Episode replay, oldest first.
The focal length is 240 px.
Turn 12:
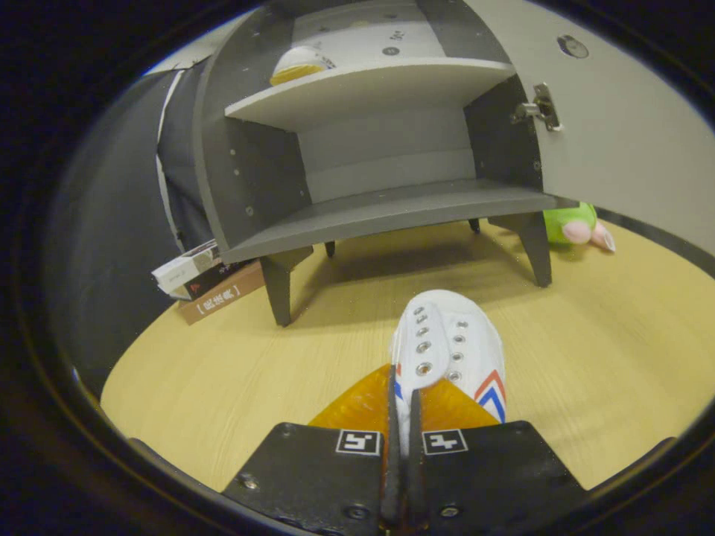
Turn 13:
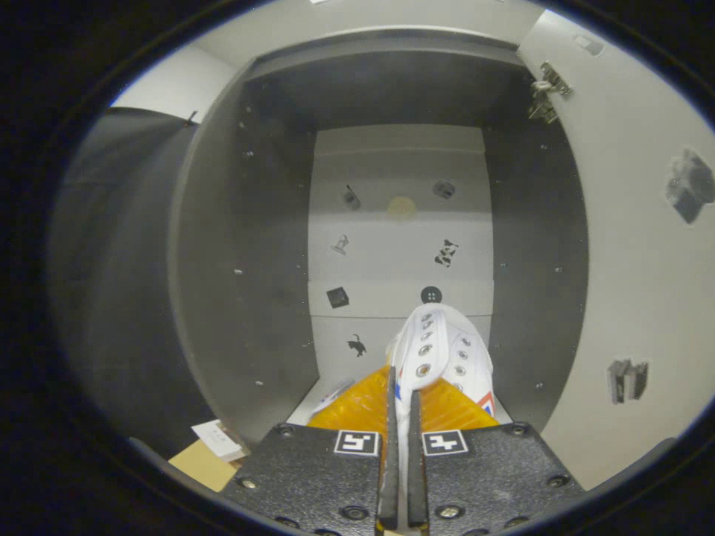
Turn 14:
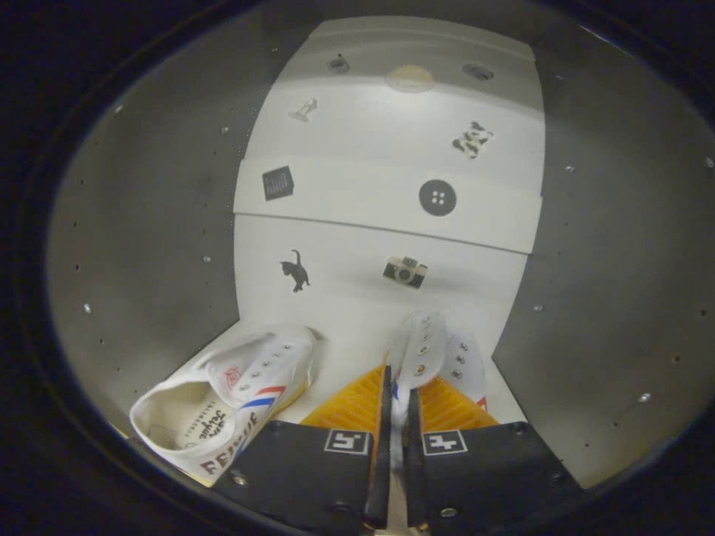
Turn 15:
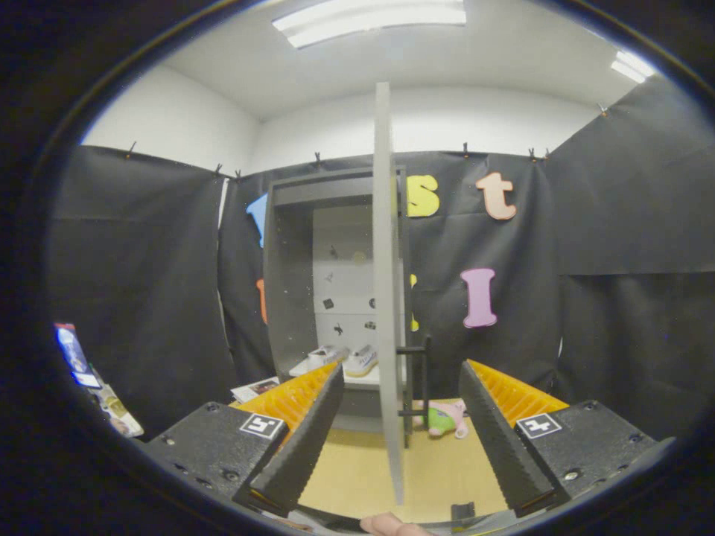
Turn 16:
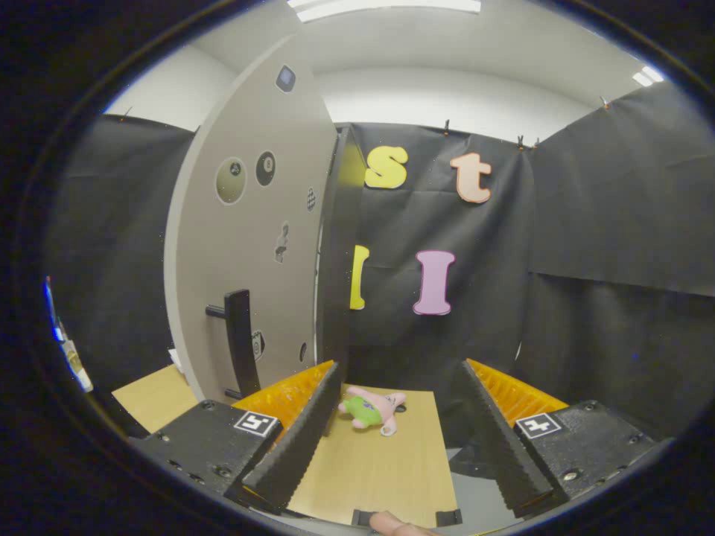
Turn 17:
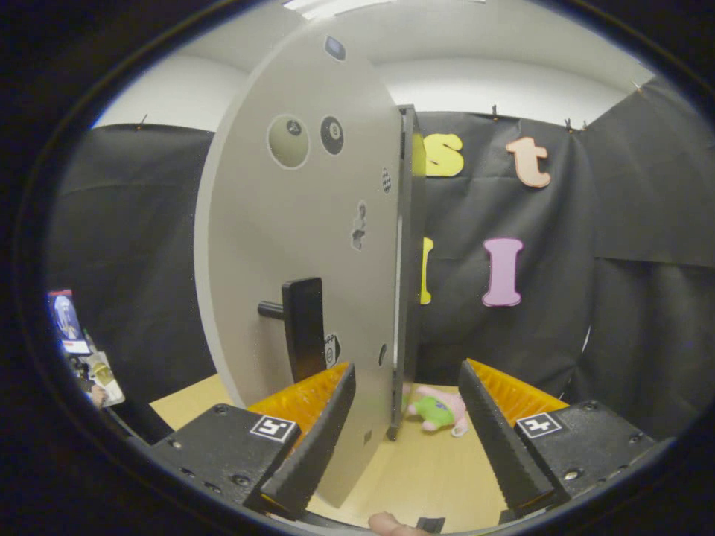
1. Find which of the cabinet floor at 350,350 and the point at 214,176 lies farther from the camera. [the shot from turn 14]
cabinet floor at 350,350
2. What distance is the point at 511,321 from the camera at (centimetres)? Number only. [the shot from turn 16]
87.5
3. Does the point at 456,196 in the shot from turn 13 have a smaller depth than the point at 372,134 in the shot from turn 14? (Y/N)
N.
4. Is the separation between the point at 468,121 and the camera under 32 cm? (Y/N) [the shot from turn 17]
N.
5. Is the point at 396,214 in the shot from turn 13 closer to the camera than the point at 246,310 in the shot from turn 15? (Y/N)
Y.
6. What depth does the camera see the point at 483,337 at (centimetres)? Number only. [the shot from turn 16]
92.3
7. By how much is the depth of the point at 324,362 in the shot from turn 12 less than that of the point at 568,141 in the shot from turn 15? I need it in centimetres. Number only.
36.7
